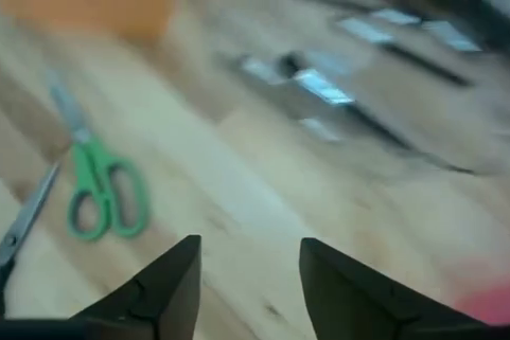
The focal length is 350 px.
Query: L/R offset to the green scissors from the tips, in cm? A rough figure will do.
Result: 13 cm left.
Query: How far must the jaws travel forward to reach the level of the green scissors, in cm? A rough figure will do.
Result: 22 cm.
